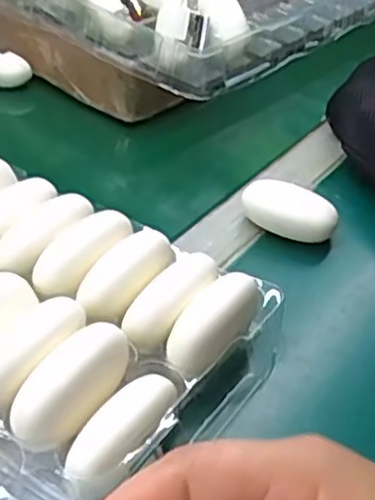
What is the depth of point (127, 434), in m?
0.314
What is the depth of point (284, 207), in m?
0.470
